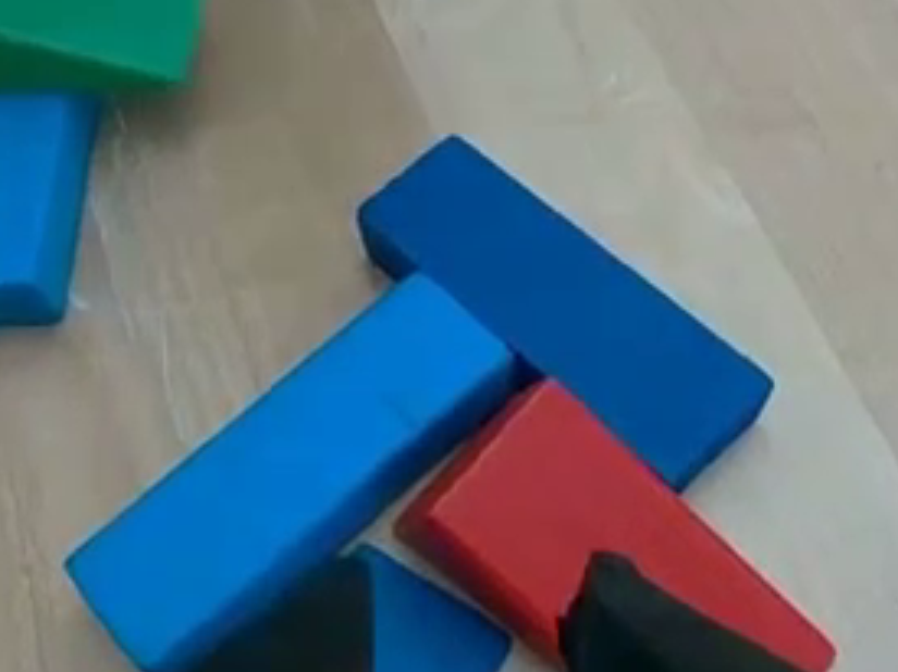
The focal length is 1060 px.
Across, is the blue bar at column 292, row 477 bigger than 6.5 centimeters?
Answer: no
Estimate depth: the blue bar at column 292, row 477. Answer in cm.
Answer: ~16.4 centimeters
longest dimension the blue bar at column 292, row 477
Answer in cm.
Answer: ~7.5 centimeters
